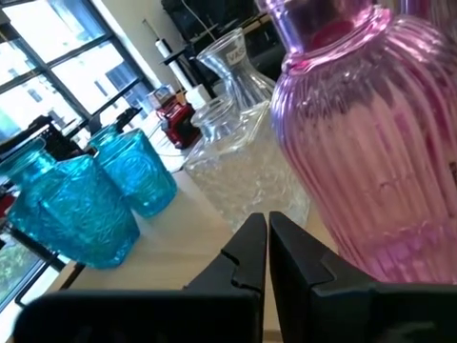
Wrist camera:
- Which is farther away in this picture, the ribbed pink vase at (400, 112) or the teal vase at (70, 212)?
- The teal vase
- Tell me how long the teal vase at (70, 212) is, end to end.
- About 127 millimeters
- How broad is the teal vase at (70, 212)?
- About 84 millimeters
